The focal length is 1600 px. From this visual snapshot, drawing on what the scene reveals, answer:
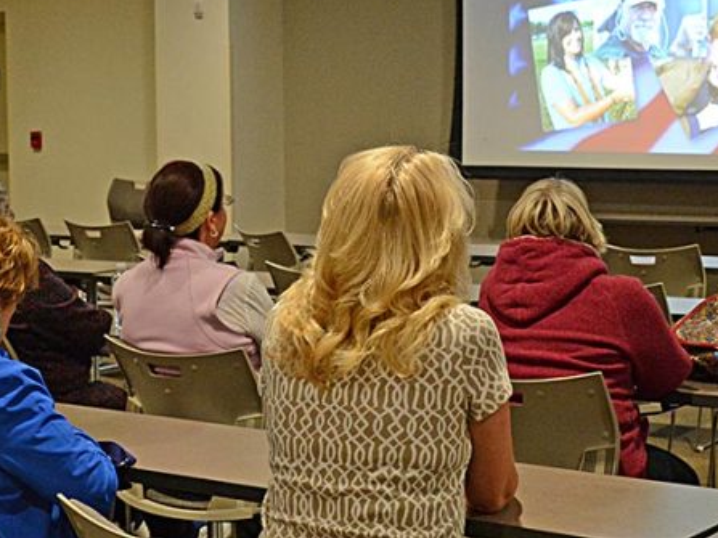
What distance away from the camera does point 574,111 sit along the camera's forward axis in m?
9.96

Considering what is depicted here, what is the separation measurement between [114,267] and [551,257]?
11.8 feet

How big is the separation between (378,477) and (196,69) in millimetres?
8925

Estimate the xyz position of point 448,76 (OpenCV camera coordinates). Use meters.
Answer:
(0.61, -1.30, 10.76)

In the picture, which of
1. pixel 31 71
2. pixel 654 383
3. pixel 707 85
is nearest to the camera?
pixel 654 383

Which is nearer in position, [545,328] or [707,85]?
[545,328]

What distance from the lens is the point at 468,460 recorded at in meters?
2.46

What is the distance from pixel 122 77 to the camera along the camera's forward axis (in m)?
12.0

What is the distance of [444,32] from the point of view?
10.7m

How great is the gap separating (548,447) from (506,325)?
33 cm

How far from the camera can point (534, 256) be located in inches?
148

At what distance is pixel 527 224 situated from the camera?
3783 mm

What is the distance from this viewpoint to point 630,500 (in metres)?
2.77

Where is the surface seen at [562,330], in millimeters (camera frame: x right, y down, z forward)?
(474, 142, 3724)

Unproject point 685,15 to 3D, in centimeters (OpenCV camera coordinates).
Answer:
(192, -150, 944)

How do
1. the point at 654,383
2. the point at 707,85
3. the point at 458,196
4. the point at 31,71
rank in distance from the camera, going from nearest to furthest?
the point at 458,196 → the point at 654,383 → the point at 707,85 → the point at 31,71

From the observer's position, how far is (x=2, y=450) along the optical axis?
277 centimetres

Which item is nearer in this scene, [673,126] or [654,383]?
[654,383]

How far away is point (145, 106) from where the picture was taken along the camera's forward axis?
11953 mm

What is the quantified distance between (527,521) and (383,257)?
0.51 meters

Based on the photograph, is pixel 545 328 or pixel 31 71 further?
pixel 31 71

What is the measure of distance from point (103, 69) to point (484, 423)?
33.0 feet

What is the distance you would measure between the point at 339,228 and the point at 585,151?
763cm
